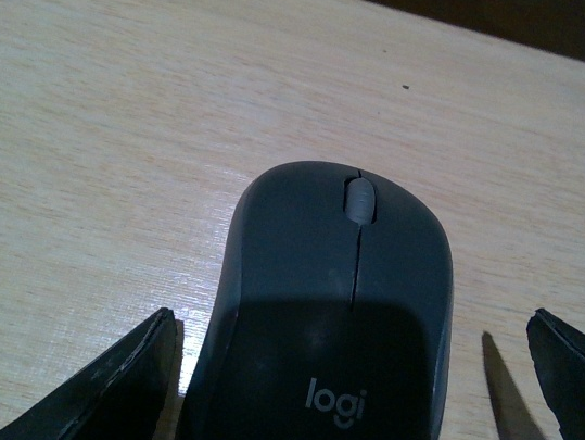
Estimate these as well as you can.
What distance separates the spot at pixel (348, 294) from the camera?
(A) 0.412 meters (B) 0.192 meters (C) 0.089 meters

C

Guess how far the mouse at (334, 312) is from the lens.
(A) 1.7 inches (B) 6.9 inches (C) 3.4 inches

C

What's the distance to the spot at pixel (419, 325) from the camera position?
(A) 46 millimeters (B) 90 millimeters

B

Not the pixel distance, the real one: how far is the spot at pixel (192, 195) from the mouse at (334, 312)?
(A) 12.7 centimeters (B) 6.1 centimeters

B

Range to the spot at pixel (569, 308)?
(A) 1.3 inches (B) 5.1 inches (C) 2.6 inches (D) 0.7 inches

B

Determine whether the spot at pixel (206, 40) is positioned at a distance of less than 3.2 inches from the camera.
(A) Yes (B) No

B

